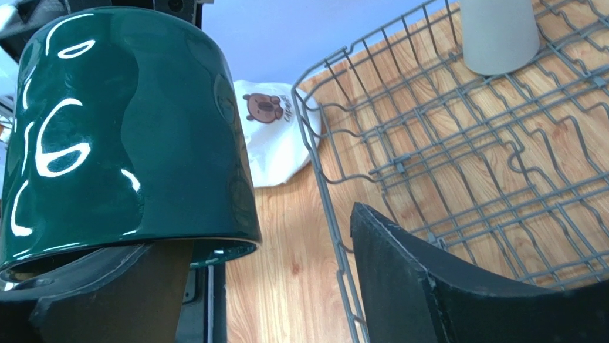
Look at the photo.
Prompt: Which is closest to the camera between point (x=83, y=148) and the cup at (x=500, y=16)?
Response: Point (x=83, y=148), I think.

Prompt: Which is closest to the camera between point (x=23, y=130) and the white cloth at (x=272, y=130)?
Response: Point (x=23, y=130), I think.

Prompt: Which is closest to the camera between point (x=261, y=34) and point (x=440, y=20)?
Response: Point (x=440, y=20), I think.

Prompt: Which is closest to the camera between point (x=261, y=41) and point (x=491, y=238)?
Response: Point (x=491, y=238), I think.

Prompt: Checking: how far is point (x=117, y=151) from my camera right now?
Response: 4.1 inches, roughly.

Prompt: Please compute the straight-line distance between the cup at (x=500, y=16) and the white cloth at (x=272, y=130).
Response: My estimate is 12.5 inches.

